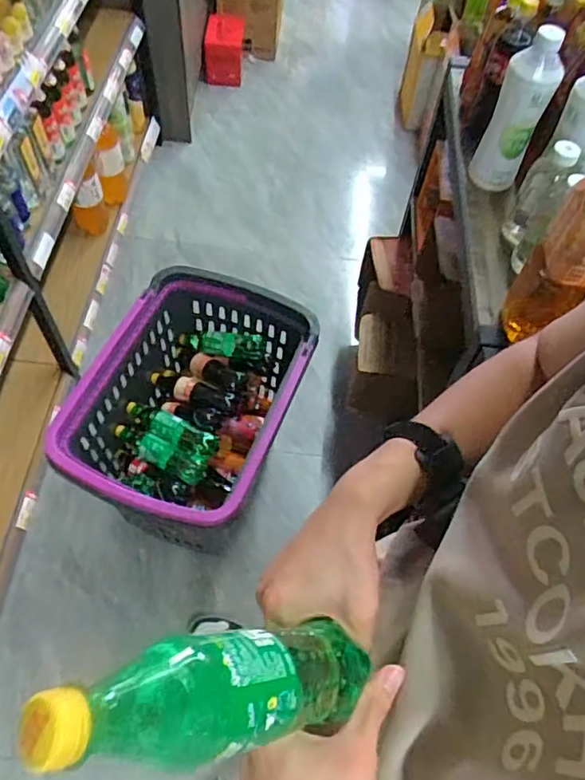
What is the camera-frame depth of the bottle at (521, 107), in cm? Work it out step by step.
Edge pixels: (556, 25), (479, 188)
Actual size across the view ≈ 33.2 cm
Apparent size = √((556 − 479)² + (188 − 25)²) = 180 px
Focal length ≈ 580 px
Depth = focal length × actual size ÷ apparent size = 580 × 33.2 ÷ 180 = 107.0 cm
